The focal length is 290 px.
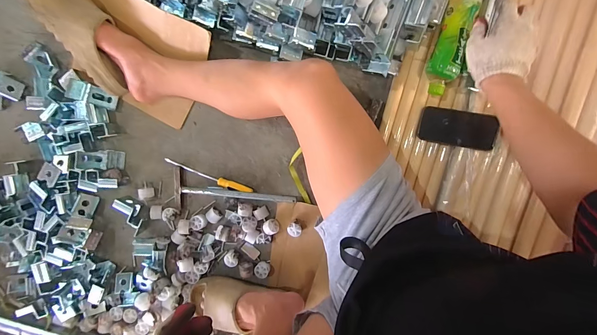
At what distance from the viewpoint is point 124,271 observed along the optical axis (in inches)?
30.30

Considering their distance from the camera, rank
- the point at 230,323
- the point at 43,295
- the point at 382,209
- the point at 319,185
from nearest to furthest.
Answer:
the point at 382,209 → the point at 319,185 → the point at 230,323 → the point at 43,295

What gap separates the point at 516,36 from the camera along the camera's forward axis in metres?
0.45

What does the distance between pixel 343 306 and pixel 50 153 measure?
787 millimetres

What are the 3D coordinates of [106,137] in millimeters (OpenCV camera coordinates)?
(-473, -74, 721)

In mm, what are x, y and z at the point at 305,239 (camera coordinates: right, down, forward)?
(16, 174, 706)

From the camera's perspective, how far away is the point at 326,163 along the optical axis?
0.55 metres

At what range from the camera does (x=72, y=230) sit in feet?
2.34

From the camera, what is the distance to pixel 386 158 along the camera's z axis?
1.724 feet

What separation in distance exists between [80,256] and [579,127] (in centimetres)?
112.3

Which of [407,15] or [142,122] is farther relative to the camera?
[142,122]

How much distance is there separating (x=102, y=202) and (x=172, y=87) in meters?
0.36

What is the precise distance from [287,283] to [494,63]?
0.62 metres

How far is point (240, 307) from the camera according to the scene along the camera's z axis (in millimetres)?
645

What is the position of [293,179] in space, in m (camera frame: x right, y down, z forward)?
(-0.011, 0.028, 0.683)

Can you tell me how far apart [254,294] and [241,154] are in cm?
32.2

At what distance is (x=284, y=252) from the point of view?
0.72m

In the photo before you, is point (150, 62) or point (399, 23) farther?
point (150, 62)

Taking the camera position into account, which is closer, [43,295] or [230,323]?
[230,323]

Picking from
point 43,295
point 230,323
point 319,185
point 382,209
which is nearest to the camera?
point 382,209

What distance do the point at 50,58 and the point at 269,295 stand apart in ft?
2.51

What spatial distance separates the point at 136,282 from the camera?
739 millimetres

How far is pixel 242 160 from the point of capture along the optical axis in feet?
2.33
